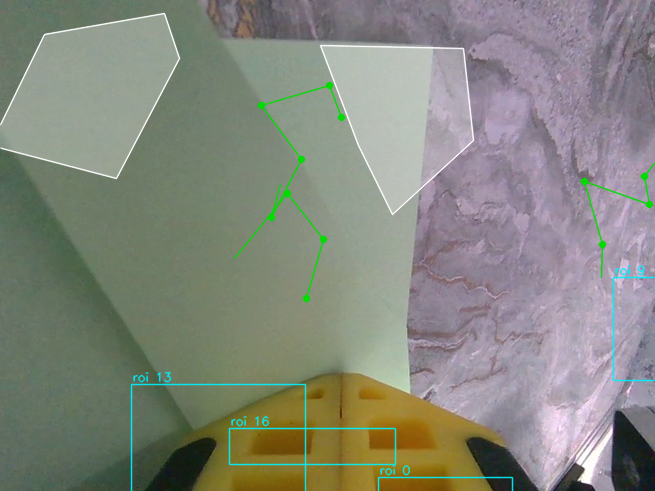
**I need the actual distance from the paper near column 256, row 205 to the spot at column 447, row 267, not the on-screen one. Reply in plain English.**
Measured in 3D, the distance from the paper near column 256, row 205 to the spot at column 447, row 267 is 2.6 inches.

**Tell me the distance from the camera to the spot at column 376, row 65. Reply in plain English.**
The spot at column 376, row 65 lies at roughly 2.9 inches from the camera.

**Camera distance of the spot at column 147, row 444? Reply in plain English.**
The spot at column 147, row 444 sits 2.5 inches from the camera.

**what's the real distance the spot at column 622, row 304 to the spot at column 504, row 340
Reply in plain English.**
The vector from the spot at column 622, row 304 to the spot at column 504, row 340 has a length of 8.9 inches.

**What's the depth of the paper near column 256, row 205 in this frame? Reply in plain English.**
The paper near column 256, row 205 appears at a camera distance of 2.5 inches.

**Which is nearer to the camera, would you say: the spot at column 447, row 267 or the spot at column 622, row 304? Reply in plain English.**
Of the spot at column 447, row 267 and the spot at column 622, row 304, the lower depth value goes to the spot at column 447, row 267.

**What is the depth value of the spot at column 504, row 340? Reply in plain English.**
Looking through the camera, the spot at column 504, row 340 is about 6.3 inches away.

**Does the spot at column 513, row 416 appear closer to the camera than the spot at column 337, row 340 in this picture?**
no

